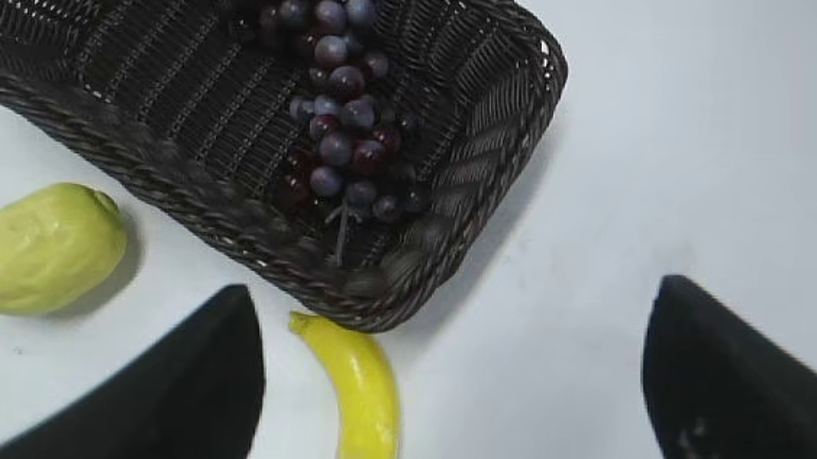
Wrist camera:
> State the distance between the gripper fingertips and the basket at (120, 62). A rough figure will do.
397 mm
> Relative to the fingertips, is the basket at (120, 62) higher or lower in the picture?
higher
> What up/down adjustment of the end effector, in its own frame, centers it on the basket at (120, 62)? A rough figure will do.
down: 37 mm
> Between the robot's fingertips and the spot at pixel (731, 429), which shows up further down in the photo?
the spot at pixel (731, 429)
